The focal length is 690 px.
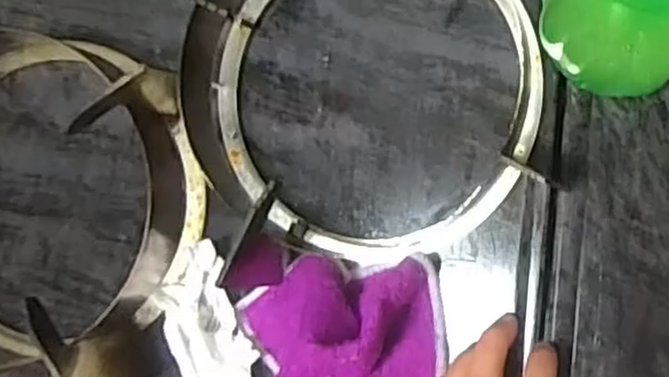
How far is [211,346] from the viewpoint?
0.44m

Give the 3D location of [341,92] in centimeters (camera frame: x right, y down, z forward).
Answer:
(0.8, -5.7, 43.5)

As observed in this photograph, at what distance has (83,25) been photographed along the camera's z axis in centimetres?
50.2

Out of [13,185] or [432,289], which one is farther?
[13,185]

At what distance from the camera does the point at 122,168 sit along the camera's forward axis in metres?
0.49

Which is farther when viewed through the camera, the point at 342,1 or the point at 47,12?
the point at 47,12

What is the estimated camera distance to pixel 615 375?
1.201ft

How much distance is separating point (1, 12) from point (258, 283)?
9.74 inches

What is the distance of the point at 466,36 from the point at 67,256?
289 millimetres

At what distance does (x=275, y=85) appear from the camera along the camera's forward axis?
1.485 feet

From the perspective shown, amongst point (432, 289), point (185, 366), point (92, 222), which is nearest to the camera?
point (432, 289)

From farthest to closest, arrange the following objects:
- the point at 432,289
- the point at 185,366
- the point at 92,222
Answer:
the point at 92,222 → the point at 185,366 → the point at 432,289

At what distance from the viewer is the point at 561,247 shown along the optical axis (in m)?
0.38

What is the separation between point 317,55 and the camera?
0.44m

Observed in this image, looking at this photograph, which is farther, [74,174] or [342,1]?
[74,174]

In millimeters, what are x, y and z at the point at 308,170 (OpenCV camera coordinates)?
(-12, -10, 440)

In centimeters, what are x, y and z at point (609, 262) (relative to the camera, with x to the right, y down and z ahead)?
(15.6, 4.3, 37.1)

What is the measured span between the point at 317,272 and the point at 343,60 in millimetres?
129

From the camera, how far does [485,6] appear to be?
0.40 meters

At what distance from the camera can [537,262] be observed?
38.3 cm

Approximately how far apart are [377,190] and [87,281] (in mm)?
199

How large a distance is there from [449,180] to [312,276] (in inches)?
3.75
